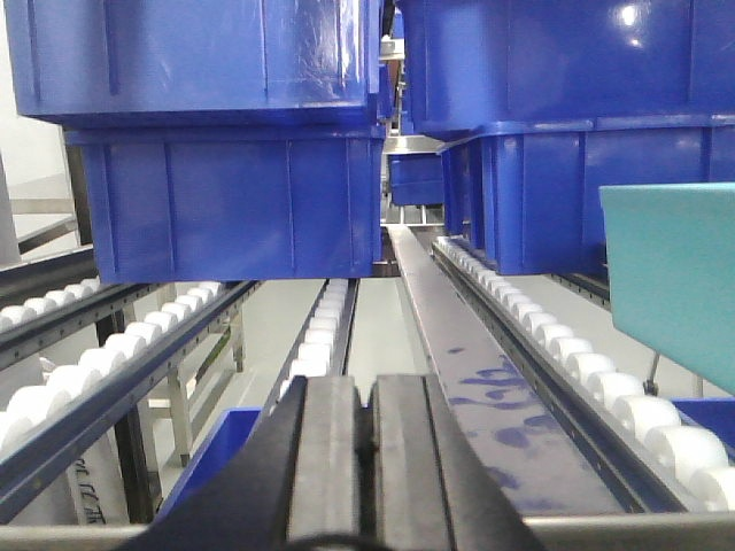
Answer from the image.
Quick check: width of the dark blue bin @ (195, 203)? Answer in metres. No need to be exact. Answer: 0.17 m
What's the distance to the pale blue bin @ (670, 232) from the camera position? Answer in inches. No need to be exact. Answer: 14 in
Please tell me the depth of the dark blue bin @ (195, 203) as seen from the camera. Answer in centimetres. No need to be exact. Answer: 63 cm
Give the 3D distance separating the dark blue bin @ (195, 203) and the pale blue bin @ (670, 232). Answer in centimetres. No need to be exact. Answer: 47 cm
